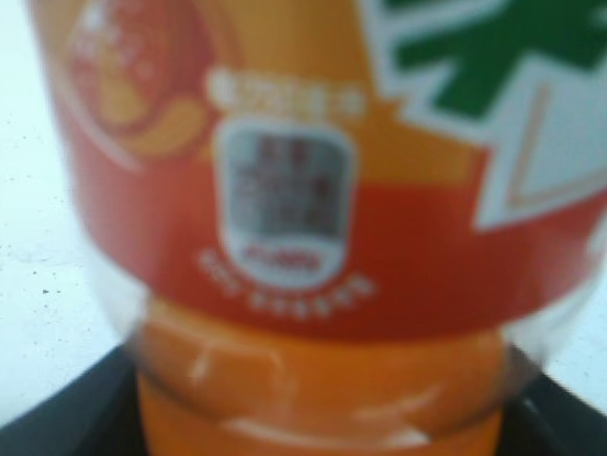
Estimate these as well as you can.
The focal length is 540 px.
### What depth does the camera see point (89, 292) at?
The camera is 20 centimetres from point (89, 292).

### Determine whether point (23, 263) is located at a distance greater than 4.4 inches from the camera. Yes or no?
Yes

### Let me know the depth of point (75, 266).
Around 21 centimetres.

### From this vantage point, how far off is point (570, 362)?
The camera is 19 centimetres from point (570, 362).

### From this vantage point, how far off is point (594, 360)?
19 centimetres or so.

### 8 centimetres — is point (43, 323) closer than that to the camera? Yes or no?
No

